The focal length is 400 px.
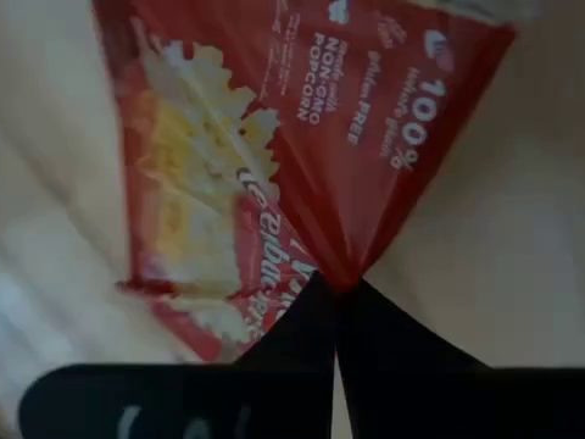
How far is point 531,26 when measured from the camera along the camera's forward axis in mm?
83

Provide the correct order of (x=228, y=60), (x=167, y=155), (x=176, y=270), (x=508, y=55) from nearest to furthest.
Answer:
1. (x=508, y=55)
2. (x=228, y=60)
3. (x=167, y=155)
4. (x=176, y=270)

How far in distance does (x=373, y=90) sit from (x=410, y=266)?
57 mm

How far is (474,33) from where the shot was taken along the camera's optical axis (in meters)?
0.09

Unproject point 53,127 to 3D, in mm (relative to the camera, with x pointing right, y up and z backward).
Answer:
(-93, 36, -155)

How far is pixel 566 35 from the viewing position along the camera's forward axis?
0.268ft

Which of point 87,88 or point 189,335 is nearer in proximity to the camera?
point 87,88

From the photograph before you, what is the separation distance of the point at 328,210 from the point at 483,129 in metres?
0.04

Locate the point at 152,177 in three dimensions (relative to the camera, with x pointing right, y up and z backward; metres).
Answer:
(-0.050, 0.015, -0.144)

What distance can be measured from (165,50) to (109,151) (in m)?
0.05

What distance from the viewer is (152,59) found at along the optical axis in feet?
0.40

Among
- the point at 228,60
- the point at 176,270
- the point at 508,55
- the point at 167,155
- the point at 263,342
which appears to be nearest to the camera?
the point at 263,342

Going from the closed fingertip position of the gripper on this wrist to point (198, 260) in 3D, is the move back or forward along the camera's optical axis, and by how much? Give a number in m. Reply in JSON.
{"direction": "forward", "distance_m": 0.046}

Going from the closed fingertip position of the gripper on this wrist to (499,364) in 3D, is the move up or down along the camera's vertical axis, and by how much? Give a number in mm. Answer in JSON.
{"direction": "down", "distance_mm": 29}

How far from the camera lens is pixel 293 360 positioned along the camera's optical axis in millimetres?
60

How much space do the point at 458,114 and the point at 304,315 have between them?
0.201ft

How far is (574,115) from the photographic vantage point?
8.8 centimetres

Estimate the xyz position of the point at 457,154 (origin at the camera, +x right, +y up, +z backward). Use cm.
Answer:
(4.3, 1.7, -10.2)

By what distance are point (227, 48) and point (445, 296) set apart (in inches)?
3.94

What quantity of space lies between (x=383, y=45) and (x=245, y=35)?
0.04m

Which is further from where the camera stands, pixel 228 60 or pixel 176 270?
pixel 176 270

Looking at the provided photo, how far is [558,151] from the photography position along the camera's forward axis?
93 mm

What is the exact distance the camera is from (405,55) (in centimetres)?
9.0

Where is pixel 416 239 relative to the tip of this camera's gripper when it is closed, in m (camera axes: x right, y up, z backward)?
(0.025, 0.014, -0.010)

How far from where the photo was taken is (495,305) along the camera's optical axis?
0.12m

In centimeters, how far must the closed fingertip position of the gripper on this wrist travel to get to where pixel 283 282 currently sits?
3.0

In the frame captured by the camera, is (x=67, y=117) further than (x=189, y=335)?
No
